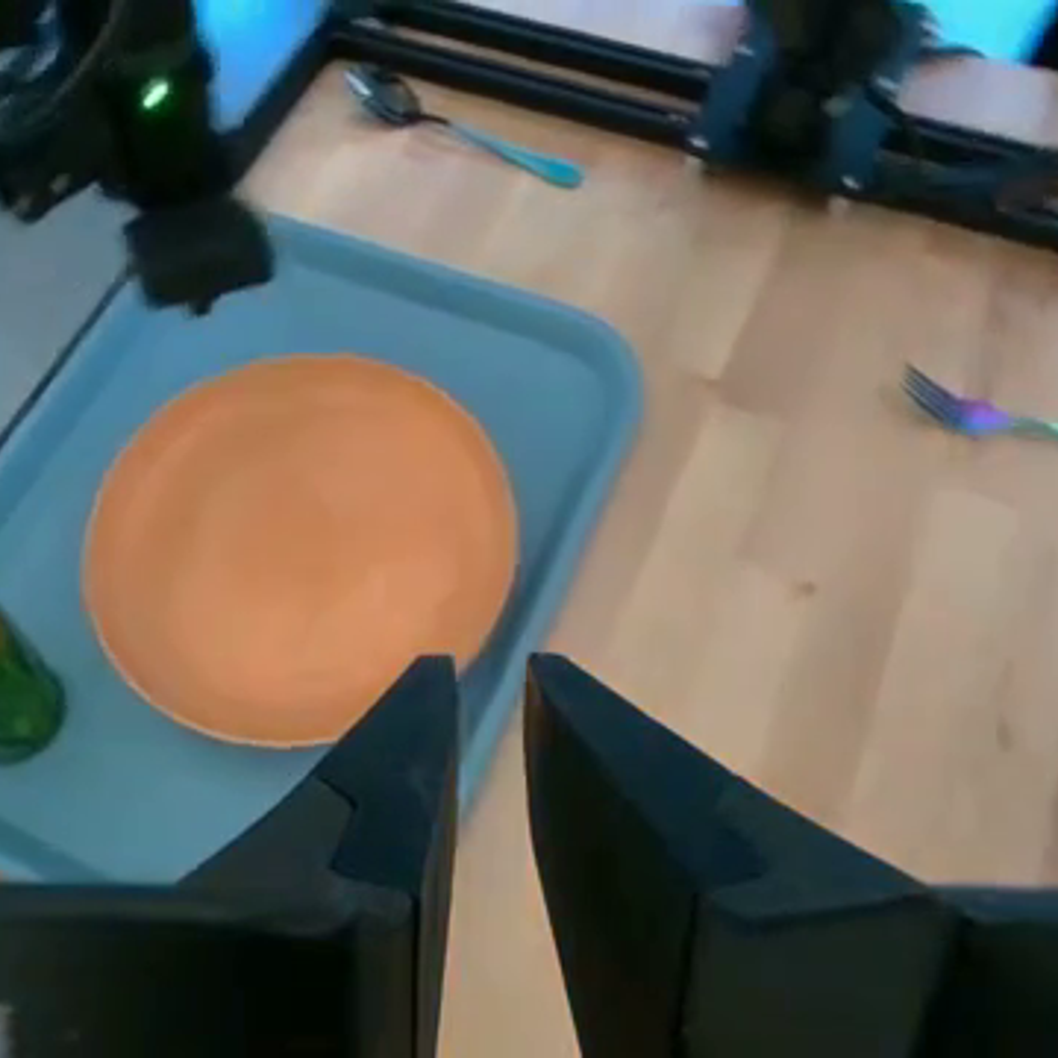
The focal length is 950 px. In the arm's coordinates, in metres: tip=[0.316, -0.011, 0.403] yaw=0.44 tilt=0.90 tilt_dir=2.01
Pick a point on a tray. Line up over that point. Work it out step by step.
Tray: at (139, 794)
Where the gripper would land: (419, 1017)
Offset right in the picture ~ -0.150 m
Offset up in the picture ~ 0.109 m
Picture right, in the arm's axes = (cos(yaw), sin(yaw)) = (cos(0.44), sin(0.44)) = (0.905, 0.426)
Picture up, in the arm's axes = (-sin(yaw), cos(yaw)) = (-0.426, 0.905)
Move = offset right * picture right + offset up * picture up = -0.150 * (0.905, 0.426) + 0.109 * (-0.426, 0.905) = (-0.182, 0.035) m
New position = tip + move = (0.316, -0.011) + (-0.182, 0.035) = (0.134, 0.024) m
Distance to move = sqrt((-0.182)**2 + 0.035**2) = 0.185 m
Already lined up (within 0.02 m)? 0.185 >= 0.02, so no
